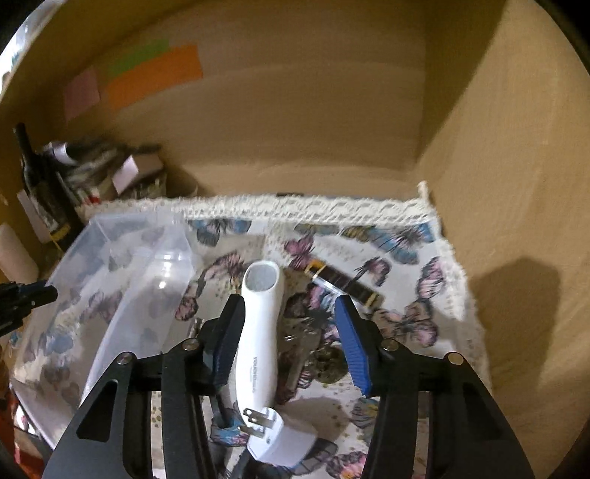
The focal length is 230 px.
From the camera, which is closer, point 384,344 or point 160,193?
point 384,344

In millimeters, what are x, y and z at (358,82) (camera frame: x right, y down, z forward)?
(85, -207, 244)

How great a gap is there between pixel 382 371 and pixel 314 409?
11.2cm

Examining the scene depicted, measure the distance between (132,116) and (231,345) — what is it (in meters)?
0.429

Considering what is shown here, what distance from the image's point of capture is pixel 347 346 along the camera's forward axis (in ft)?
0.288

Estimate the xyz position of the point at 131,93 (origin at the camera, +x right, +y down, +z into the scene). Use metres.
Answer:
(-0.276, -0.253, 0.261)

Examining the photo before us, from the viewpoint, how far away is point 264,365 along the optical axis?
0.150 m

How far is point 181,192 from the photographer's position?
378mm

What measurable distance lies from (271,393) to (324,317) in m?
0.085

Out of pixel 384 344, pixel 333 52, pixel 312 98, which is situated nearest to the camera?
pixel 384 344

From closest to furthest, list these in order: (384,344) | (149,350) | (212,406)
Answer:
(384,344), (212,406), (149,350)

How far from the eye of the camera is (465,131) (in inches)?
6.27

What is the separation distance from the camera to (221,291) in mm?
226

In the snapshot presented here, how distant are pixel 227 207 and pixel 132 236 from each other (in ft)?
0.533

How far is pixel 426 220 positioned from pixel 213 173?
333mm

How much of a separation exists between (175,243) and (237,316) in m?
0.232

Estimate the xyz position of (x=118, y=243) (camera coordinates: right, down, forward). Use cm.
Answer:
(-26.3, 0.4, 27.2)

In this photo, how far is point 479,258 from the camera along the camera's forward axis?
5.94 inches

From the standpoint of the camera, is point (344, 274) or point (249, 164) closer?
point (344, 274)

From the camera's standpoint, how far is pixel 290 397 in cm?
14.7

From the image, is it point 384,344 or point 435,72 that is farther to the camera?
point 435,72

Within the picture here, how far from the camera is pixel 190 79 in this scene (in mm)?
255

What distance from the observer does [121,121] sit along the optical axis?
295mm
